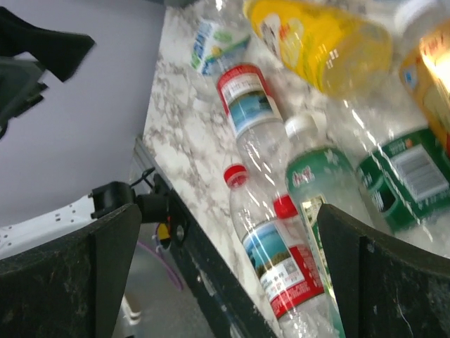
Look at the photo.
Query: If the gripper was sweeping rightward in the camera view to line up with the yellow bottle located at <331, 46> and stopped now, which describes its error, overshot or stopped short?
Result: Stopped short
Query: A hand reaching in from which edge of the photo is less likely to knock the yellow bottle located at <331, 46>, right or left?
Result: Left
